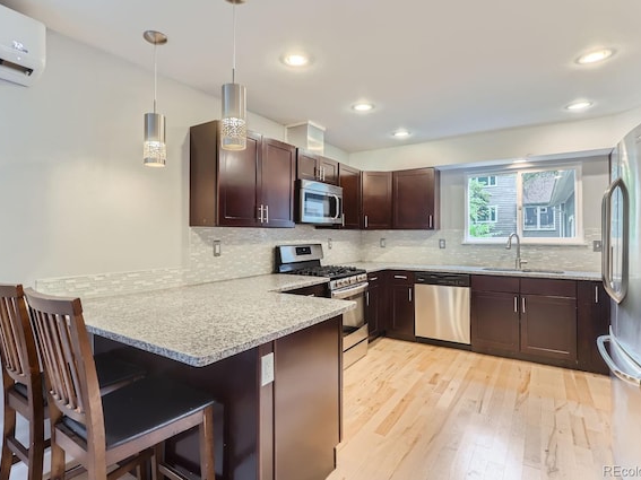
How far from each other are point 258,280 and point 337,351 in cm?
127

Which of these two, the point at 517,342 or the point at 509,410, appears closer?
the point at 509,410

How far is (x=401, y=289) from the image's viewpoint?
4.21m

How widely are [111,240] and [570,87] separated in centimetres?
360

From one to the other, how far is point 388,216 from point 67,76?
3.56m

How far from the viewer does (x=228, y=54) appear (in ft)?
7.43

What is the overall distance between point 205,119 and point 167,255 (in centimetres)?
117

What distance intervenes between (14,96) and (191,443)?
2.00m

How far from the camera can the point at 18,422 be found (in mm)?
1867

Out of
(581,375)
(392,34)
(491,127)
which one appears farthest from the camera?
(491,127)

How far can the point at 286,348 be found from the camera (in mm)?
1548

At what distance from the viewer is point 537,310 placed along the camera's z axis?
3526mm

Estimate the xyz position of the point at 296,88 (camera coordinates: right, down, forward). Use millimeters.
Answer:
(-192, -1219, 2813)

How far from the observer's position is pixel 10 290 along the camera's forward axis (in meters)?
1.33

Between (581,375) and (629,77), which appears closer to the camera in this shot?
(629,77)

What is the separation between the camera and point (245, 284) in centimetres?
280

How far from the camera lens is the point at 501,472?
1920 millimetres

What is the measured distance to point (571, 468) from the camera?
6.40ft

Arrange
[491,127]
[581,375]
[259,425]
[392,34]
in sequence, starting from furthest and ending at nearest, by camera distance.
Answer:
1. [491,127]
2. [581,375]
3. [392,34]
4. [259,425]

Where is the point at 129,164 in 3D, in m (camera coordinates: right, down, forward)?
(-1.28, -0.51, 2.32)

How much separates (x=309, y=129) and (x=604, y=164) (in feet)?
10.3

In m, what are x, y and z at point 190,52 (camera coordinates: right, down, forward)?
(-0.83, -1.20, 2.23)

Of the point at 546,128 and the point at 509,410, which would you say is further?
the point at 546,128
